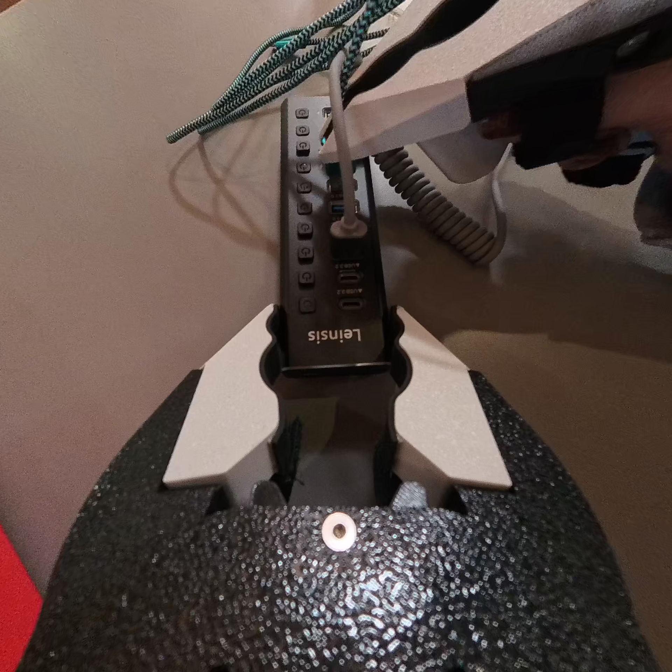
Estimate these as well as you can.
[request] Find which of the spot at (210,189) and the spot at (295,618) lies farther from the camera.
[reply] The spot at (210,189).
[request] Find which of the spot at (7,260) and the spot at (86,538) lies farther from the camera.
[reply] The spot at (7,260).
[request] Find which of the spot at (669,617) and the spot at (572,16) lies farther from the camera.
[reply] The spot at (669,617).
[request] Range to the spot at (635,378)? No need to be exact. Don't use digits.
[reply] Fourteen centimetres.
